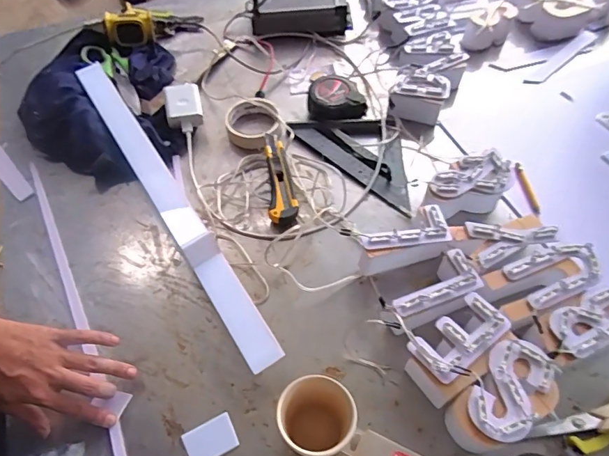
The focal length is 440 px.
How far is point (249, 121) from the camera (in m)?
0.69
